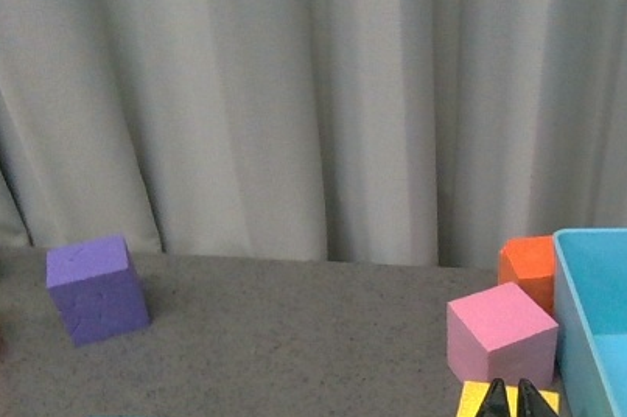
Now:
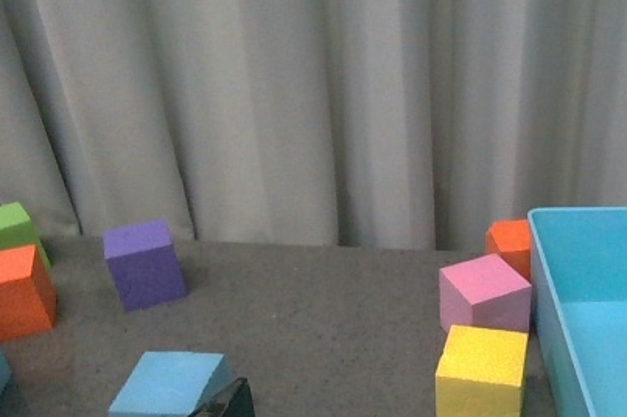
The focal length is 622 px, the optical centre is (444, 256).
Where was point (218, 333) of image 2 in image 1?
[185, 375]
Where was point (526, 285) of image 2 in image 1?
[552, 324]
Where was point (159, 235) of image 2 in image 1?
[114, 257]
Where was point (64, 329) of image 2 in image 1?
[0, 369]
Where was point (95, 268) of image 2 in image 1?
[43, 290]
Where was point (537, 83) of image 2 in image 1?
[560, 76]
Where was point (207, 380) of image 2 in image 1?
out of view
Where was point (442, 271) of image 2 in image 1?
[451, 305]
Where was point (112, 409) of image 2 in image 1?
out of view
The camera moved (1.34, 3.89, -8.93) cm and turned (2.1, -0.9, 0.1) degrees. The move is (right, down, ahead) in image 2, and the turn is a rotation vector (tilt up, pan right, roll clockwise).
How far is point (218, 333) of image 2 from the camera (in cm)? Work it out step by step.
Same point in image 1: (185, 375)
Lens distortion: small
Without the rotation = (185, 375) rotated by (-2.1, 0.9, -0.1) degrees = (195, 398)
Parallax in y = 398 - 333 = 65 px
Pixels from centre = 398 - 256 = 142 px
Depth = (focal length * move down - pixels from centre * move ahead) / parallax = (622 * 3.89 - 142 * (-8.93)) / 65 = (2419.58 - (-1268.06)) / 65 = 3687.64 / 65 = 56.7 cm
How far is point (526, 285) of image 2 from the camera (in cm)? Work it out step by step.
Same point in image 1: (552, 324)
Lens distortion: small
Without the rotation = (552, 324) rotated by (-2.1, 0.9, -0.1) degrees = (563, 347)
Parallax in y = 347 - 285 = 62 px
Pixels from centre = 347 - 256 = 91 px
Depth = (focal length * move down - pixels from centre * move ahead) / parallax = (622 * 3.89 - 91 * (-8.93)) / 62 = (2419.58 - (-812.63)) / 62 = 3232.21 / 62 = 52.1 cm
